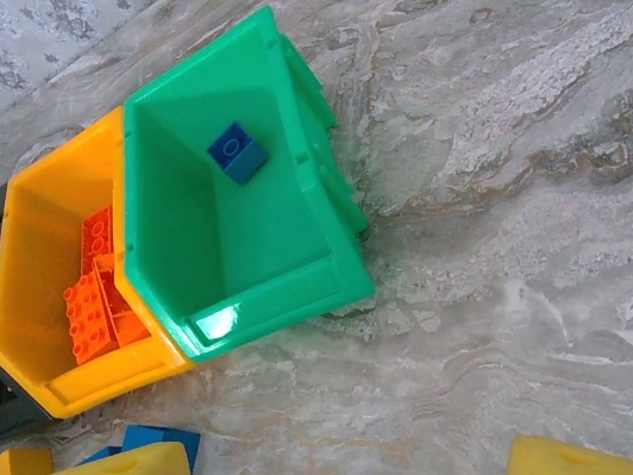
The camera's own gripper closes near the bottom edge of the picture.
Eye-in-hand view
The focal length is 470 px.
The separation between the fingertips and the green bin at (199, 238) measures 25.1 centimeters.
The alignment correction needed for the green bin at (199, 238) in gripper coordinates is 9.7 centimeters to the left and 3.3 centimeters down.
